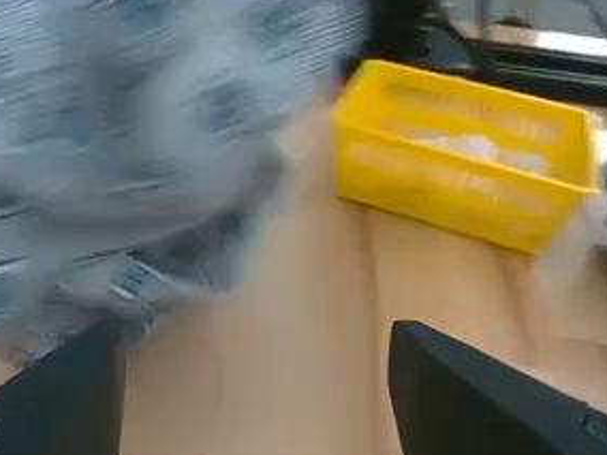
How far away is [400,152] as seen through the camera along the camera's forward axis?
421mm

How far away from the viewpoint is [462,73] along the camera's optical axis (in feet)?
1.977

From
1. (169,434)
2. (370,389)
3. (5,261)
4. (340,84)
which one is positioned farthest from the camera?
(340,84)

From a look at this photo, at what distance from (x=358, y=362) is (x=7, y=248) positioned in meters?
0.188

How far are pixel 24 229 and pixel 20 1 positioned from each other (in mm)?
71

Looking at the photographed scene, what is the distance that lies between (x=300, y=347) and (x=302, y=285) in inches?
1.83

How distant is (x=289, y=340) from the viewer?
344 mm

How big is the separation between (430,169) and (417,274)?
63mm

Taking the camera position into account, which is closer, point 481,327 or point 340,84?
point 481,327

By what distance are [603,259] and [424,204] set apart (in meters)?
0.114

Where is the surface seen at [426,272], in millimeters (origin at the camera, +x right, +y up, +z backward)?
(68, -26, -408)

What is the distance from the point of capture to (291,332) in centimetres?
35.0

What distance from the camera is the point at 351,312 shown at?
0.370 metres

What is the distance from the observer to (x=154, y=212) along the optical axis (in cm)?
21.6

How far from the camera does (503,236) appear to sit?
17.09 inches

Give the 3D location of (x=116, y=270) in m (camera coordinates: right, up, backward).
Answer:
(-0.061, -0.014, -0.220)

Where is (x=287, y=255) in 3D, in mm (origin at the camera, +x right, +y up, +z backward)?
(-10, -16, -399)

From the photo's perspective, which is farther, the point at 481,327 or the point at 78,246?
the point at 481,327

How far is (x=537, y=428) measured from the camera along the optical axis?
74mm

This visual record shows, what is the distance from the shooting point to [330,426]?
0.308 m

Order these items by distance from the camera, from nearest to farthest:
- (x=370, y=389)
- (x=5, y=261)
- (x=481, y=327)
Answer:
(x=5, y=261) < (x=370, y=389) < (x=481, y=327)

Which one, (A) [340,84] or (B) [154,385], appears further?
(A) [340,84]

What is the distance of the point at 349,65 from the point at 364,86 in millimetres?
134
